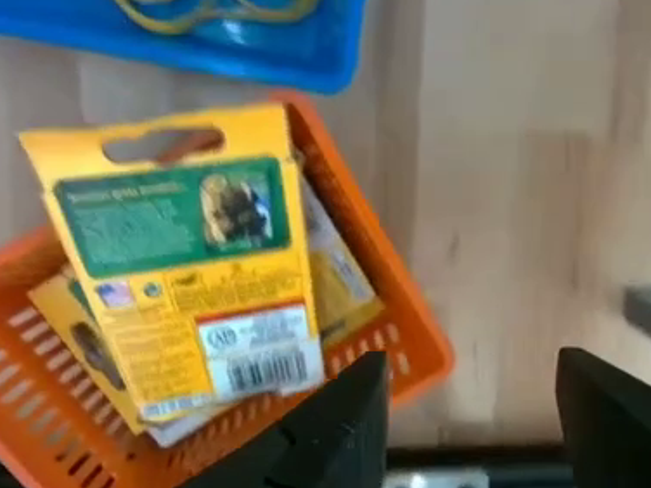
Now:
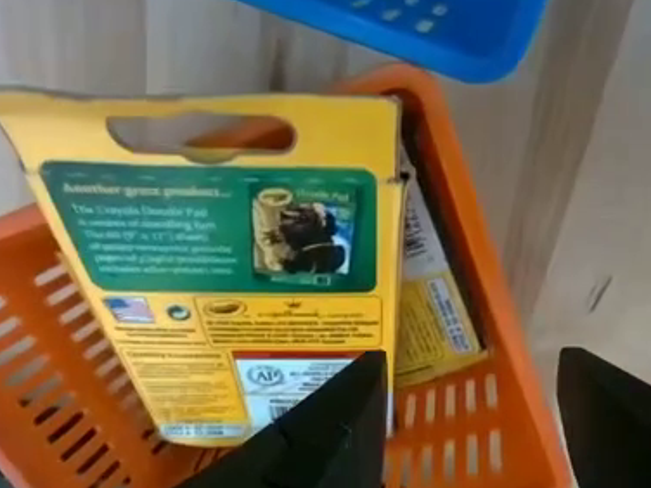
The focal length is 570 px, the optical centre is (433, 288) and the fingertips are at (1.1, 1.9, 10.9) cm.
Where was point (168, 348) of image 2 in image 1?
[146, 325]
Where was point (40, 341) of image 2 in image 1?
[23, 368]
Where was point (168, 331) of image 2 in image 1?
[145, 308]
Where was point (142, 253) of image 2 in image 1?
[126, 243]
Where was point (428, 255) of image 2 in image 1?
[324, 231]
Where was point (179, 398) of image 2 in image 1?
[155, 375]
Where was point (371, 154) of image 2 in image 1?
[273, 142]
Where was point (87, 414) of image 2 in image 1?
[69, 426]
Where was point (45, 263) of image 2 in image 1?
[17, 305]
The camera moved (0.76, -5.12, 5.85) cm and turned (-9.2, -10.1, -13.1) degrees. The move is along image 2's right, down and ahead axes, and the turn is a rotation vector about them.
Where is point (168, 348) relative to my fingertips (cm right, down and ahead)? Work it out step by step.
In image 1: (146, 325)
Lens distortion: small
With the camera's turn undone = (146, 325) rotated by (9.2, 10.1, 13.1) degrees = (269, 183)
Disparity in y = 183 − 348 = -165 px
Pixels from centre = 183 − 288 = -105 px
Depth = (focal length × move down − pixels from centre × move ahead) / disparity = (570 × (-5.12) − (-105) × 5.85) / (-165) = (-2918.4 − (-614.25)) / (-165) = -2304.15 / (-165) = 14.0 cm
Right of the camera = (x − centre x) × depth / focal length = (168 − 433) × 14.0 / 570 = -6.5 cm
Down from the camera = (y − centre y) × depth / focal length = (348 − 288) × 14.0 / 570 = 1.5 cm
From the fingertips = (right, down, depth) − fingertips = (-6.5, 1.5, 14.0) − (1.1, 1.9, 10.9) = (-7.6, -0.4, 3.1) cm
If I closed now, would that point be between the fingertips? no
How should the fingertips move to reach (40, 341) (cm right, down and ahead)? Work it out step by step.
In image 1: (23, 368)
Lens distortion: small
With the camera's turn undone = (23, 368) rotated by (9.2, 10.1, 13.1) degrees = (161, 198)
Disparity in y = 198 − 341 = -143 px
Pixels from centre = 198 − 288 = -90 px
Depth = (focal length × move down − pixels from centre × move ahead) / disparity = (570 × (-5.12) − (-90) × 5.85) / (-143) = (-2918.4 − (-526.5)) / (-143) = -2391.9 / (-143) = 16.7 cm
Right of the camera ≈ -11.7 cm
Down from the camera ≈ 1.6 cm
From the fingertips = (right, down, depth) − fingertips = (-11.7, 1.6, 16.7) − (1.1, 1.9, 10.9) = (-12.8, -0.3, 5.8) cm
If I closed now, would that point be between the fingertips? no
